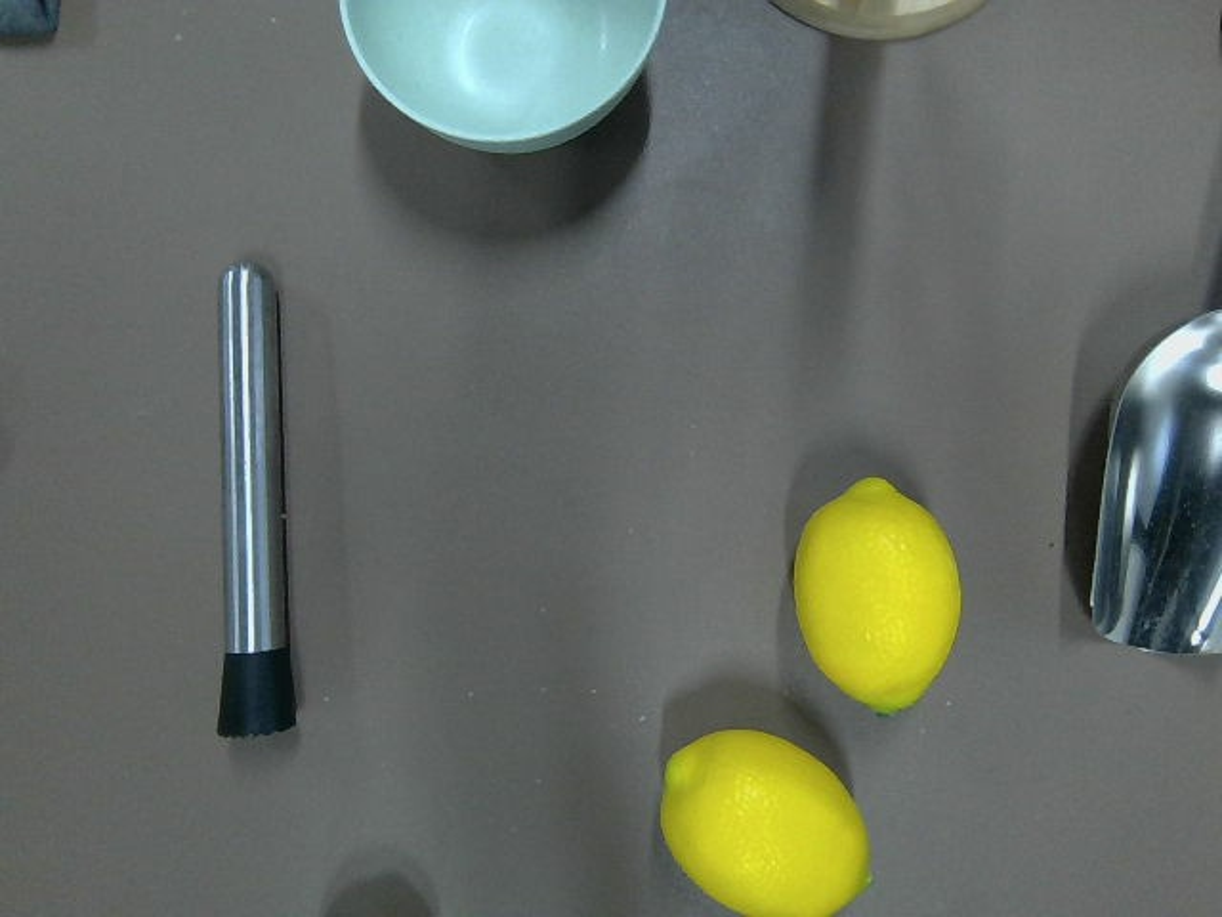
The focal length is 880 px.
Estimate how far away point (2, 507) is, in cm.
41.0
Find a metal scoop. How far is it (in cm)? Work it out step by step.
Pixel: (1156, 591)
Endpoints: (1156, 346), (1156, 650)
Apparent size = 650 - 346 = 304 px
True size: about 12.9 cm
Depth = focal length * true size / apparent size = 880 * 12.9 / 304 = 37.3 cm
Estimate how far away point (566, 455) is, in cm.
40.1
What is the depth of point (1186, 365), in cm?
35.9
